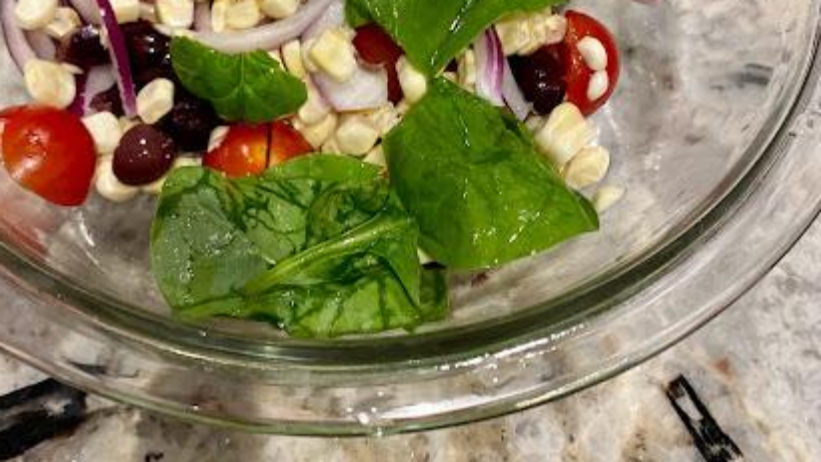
(1) Depth of the red onion slice at (108, 27) from the viewer?
Solution: 412 millimetres
(2) Depth of the cherry tomato at (578, 63) from the viewer?
Solution: 419 millimetres
(3) Depth of the red tomato at (256, 149) from the viewer?
Solution: 399 millimetres
(4) Depth of the salad at (314, 25) from the viewer?
Solution: 416 millimetres
(5) Depth of the point at (190, 181) from the viewer?
Solution: 378 millimetres
(6) Depth of the point at (220, 147) from the viewer?
Solution: 402 millimetres
